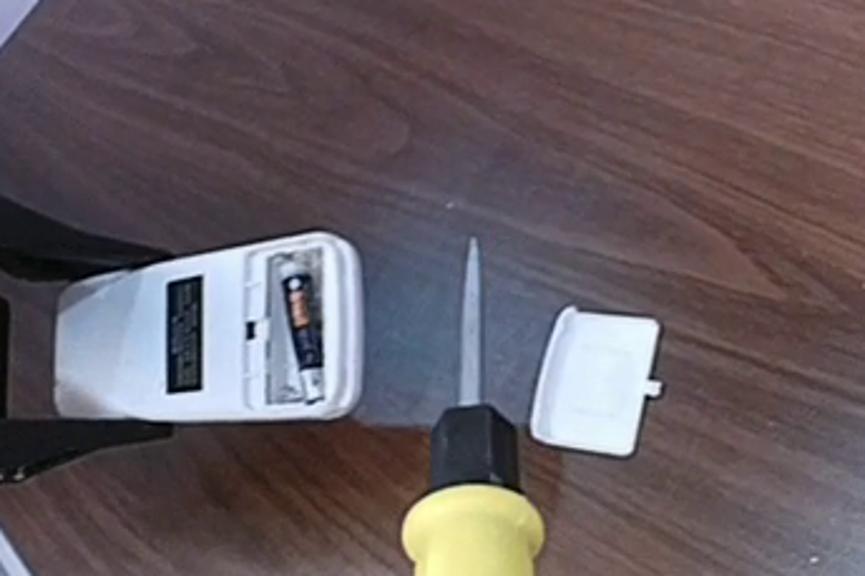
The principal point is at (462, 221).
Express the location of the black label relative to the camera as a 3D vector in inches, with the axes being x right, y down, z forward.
(-3.5, 0.9, 10.4)
